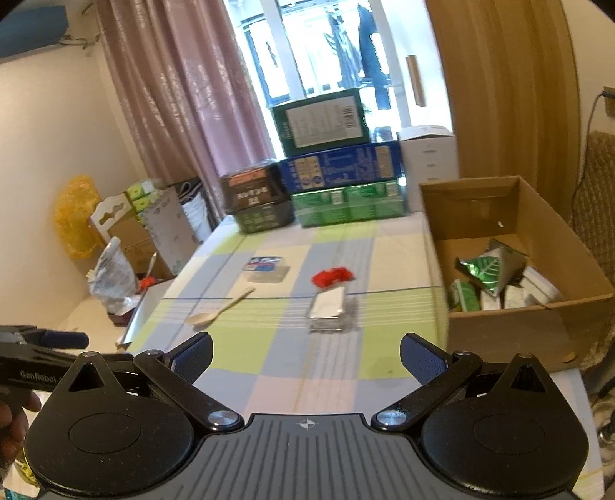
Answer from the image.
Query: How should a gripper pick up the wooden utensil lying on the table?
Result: Close the jaws across its thin handle and lift it gently.
Query: Pixel (368, 453) or the spoon at (201, 319), farther from camera?
Result: The spoon at (201, 319).
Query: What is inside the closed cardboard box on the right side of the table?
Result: The cardboard box on the right is actually open, with several packages inside.
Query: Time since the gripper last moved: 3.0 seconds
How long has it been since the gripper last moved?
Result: It has been 3.0 seconds since the gripper last moved.
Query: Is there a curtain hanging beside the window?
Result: Yes, a curtain hangs beside the window.
Query: From where the camera sits, does pixel (496, 239) lie nearer than pixel (470, 304)? Answer yes or no.
Result: No.
Query: Looking at this photo, what's the depth of the box at (500, 335)? Report lengths in millimeters. A rough figure will do.
Result: About 227 mm.
